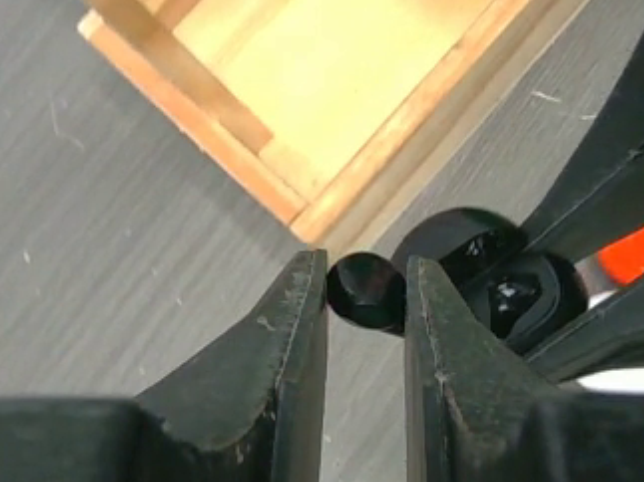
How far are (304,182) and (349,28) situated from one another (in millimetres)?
103

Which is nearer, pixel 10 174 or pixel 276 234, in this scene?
pixel 276 234

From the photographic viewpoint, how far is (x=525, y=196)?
395mm

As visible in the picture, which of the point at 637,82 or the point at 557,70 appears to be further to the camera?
the point at 557,70

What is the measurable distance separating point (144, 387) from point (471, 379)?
0.381 metres

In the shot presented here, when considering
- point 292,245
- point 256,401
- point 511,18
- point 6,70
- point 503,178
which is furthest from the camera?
point 6,70

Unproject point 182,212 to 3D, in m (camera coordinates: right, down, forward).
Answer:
(-0.083, -0.018, 0.476)

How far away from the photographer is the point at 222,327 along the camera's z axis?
439mm

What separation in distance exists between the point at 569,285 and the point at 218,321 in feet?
0.897

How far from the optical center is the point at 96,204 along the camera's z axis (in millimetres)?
504

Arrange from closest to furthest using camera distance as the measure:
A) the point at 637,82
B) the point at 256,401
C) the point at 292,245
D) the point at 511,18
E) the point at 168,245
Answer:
the point at 256,401 < the point at 637,82 < the point at 511,18 < the point at 292,245 < the point at 168,245

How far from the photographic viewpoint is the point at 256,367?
3.63 inches

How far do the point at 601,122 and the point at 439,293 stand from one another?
0.092 metres

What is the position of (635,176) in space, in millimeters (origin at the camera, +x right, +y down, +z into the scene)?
(77, -16, 188)

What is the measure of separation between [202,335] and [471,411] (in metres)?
0.376

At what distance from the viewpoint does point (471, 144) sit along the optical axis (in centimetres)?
41.7

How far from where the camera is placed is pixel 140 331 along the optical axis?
0.458 meters

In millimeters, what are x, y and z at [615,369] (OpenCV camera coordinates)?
(81, 35, 213)

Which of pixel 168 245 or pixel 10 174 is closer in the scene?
pixel 168 245

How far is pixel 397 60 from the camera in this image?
17.59 inches

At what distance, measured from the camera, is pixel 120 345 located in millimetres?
460

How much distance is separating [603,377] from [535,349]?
0.505 ft

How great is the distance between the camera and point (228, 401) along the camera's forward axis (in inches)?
3.22
